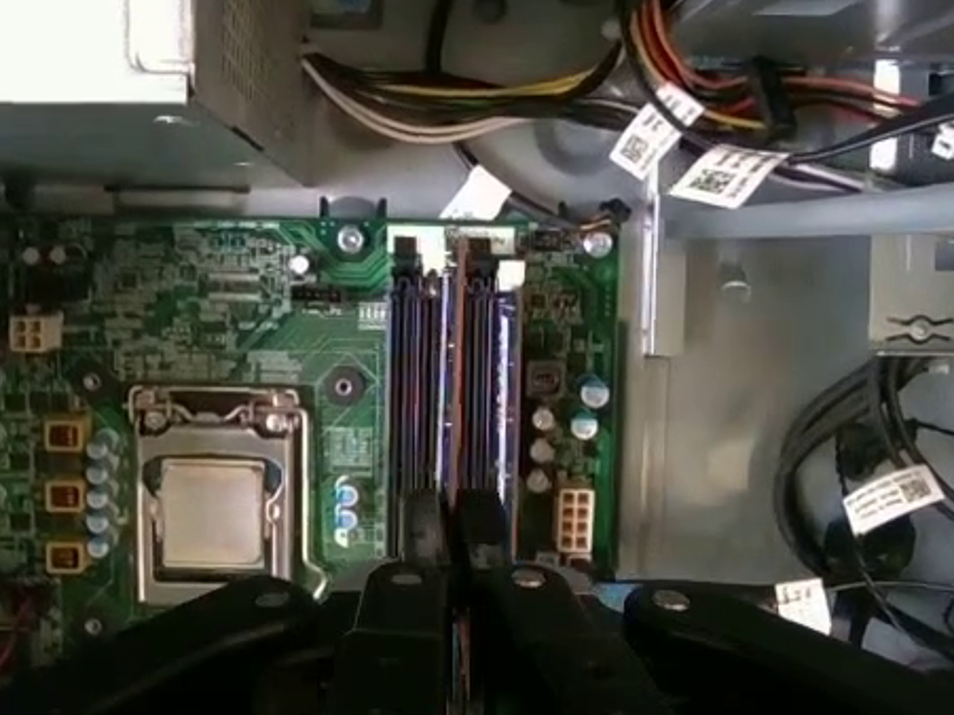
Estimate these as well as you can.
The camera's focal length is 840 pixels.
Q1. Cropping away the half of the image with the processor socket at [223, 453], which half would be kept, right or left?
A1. Right.

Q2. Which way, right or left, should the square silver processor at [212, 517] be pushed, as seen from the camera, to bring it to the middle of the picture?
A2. Right.

